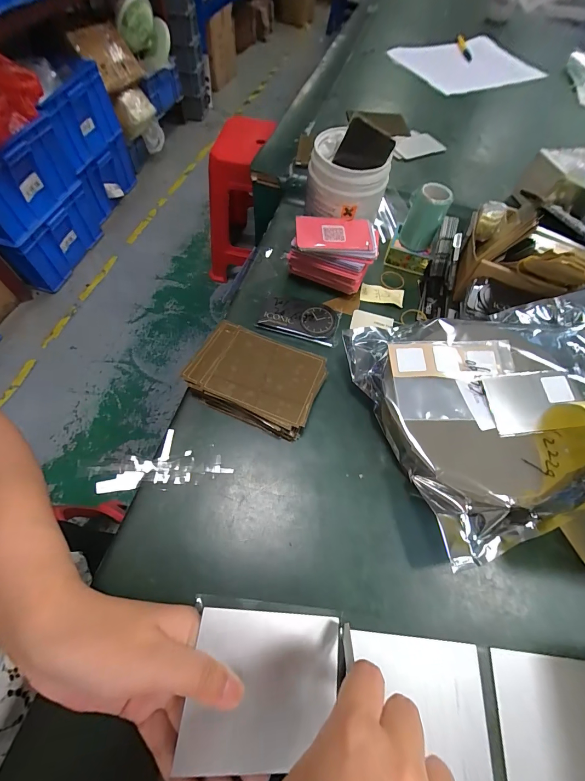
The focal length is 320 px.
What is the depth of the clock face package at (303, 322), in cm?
37.6
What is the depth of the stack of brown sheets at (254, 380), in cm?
32.9
